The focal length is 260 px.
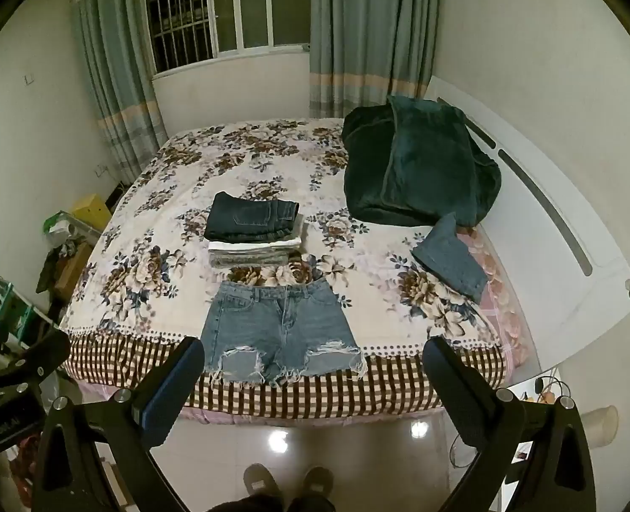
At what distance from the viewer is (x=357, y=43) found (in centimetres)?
133.5

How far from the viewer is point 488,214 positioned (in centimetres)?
102.4

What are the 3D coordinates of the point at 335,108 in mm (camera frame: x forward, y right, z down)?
(1757, 158, -1126)

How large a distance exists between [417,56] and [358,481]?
2494 mm

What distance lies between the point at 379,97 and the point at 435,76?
480 millimetres

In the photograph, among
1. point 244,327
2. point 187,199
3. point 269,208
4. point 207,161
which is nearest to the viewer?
point 244,327

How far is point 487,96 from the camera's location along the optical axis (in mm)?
919

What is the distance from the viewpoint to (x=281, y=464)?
816 millimetres

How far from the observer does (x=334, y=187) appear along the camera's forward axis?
1159 mm

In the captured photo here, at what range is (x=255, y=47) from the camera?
149.0 centimetres

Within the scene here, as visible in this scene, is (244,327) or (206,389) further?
(244,327)

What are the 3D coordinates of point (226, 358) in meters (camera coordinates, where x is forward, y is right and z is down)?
(0.651, -0.245, 0.284)

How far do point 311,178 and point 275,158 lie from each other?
272 mm

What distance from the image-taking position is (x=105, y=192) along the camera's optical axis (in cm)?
184.1

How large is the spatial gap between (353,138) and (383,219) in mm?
432

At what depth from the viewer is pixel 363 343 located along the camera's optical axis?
0.702 meters

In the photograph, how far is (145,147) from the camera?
182.8cm

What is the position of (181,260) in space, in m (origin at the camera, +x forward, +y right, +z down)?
(0.884, -0.502, 0.013)

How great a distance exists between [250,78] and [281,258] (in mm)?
1594

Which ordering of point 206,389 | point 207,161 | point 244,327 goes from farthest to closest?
point 207,161 → point 244,327 → point 206,389

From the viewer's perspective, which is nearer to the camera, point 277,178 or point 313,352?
point 313,352

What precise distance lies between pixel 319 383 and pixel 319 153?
1137 mm

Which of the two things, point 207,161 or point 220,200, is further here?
point 207,161
